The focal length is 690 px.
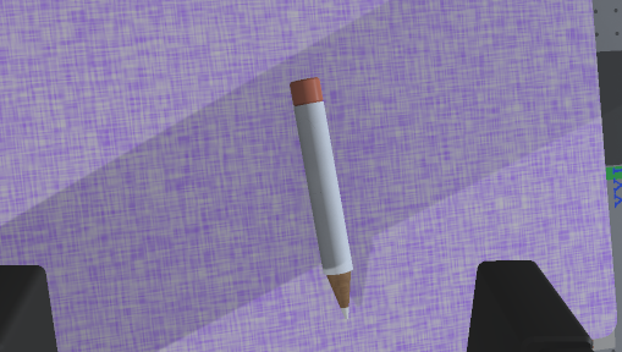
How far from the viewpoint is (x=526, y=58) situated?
1.385 feet

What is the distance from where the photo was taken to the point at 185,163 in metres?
0.37

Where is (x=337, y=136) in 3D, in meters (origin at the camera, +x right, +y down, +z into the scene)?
(0.015, -0.022, 0.392)

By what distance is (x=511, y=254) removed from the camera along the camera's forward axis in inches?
16.68

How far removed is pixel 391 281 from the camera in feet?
1.32

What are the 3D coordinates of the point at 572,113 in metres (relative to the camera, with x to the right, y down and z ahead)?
(0.156, -0.038, 0.432)

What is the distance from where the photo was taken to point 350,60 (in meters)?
0.39

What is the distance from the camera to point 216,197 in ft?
1.23

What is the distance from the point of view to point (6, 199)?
0.34 m

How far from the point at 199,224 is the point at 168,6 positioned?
0.387ft

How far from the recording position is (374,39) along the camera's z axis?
0.40 meters
